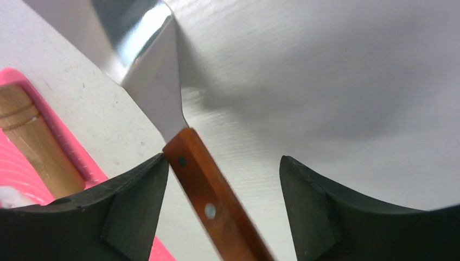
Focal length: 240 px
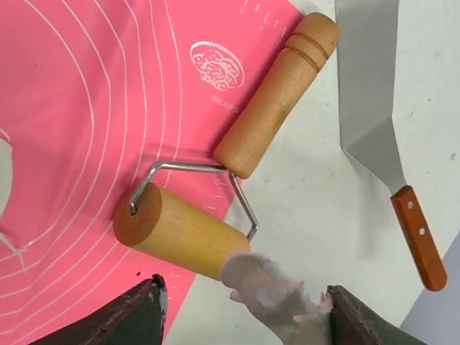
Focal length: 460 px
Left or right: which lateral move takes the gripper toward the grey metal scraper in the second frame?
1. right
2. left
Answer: 1
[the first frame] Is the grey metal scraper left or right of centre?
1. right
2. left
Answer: 2
